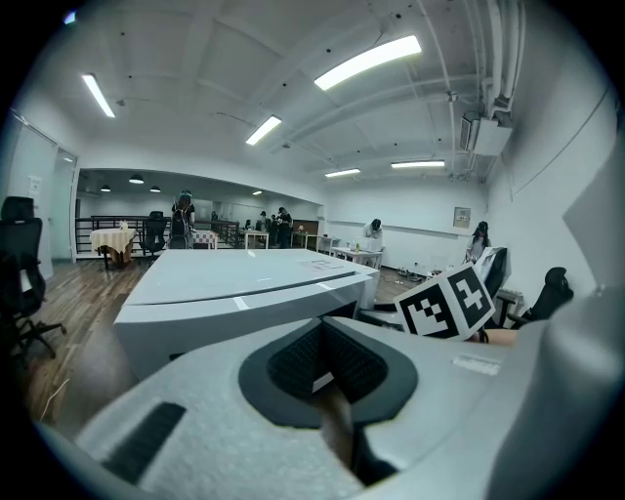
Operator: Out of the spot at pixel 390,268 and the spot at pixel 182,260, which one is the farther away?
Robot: the spot at pixel 390,268
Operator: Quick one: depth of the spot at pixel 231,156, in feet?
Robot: 11.2 feet
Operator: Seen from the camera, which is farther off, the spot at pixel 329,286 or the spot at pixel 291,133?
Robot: the spot at pixel 291,133
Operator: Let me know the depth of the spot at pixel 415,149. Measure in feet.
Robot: 9.3 feet
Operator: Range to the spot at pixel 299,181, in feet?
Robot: 16.8 feet
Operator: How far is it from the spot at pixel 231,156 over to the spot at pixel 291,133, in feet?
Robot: 5.8 feet
